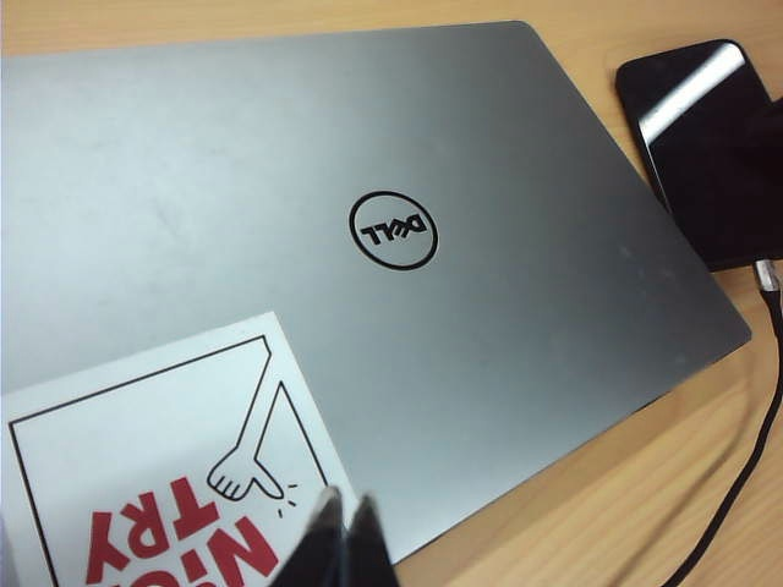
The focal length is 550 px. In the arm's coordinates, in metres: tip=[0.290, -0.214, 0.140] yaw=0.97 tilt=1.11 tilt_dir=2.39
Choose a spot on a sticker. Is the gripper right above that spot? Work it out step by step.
Sticker: pixel (173, 465)
Going straight down, the gripper lands at: (282, 577)
Offset right in the picture: about -0.037 m
Offset up in the picture: about 0.028 m
Picture right, in the arm's axes = (cos(yaw), sin(yaw)) = (cos(0.97), sin(0.97)) = (0.565, 0.825)
Picture up, in the arm's axes = (-sin(yaw), cos(yaw)) = (-0.825, 0.565)
Move = offset right * picture right + offset up * picture up = -0.037 * (0.565, 0.825) + 0.028 * (-0.825, 0.565) = (-0.044, -0.015) m
Goal = tip + move = (0.290, -0.214) + (-0.044, -0.015) = (0.246, -0.229) m
Distance to move = sqrt((-0.044)^2 + (-0.015)^2) = 0.046 m
Lined up (within 0.02 m)? 0.046 >= 0.02, so no
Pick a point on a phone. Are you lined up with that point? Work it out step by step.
Phone: pixel (697, 103)
Going straight down, the gripper lands at: (282, 577)
Offset right in the picture: about 0.225 m
Offset up in the picture: about 0.284 m
Picture right, in the arm's axes = (cos(yaw), sin(yaw)) = (cos(0.97), sin(0.97)) = (0.565, 0.825)
Picture up, in the arm's axes = (-sin(yaw), cos(yaw)) = (-0.825, 0.565)
Move = offset right * picture right + offset up * picture up = 0.225 * (0.565, 0.825) + 0.284 * (-0.825, 0.565) = (-0.107, 0.346) m
Goal = tip + move = (0.290, -0.214) + (-0.107, 0.346) = (0.183, 0.132) m
Distance to move = sqrt((-0.107)^2 + 0.346^2) = 0.362 m
Lined up (within 0.02 m)? 0.362 >= 0.02, so no
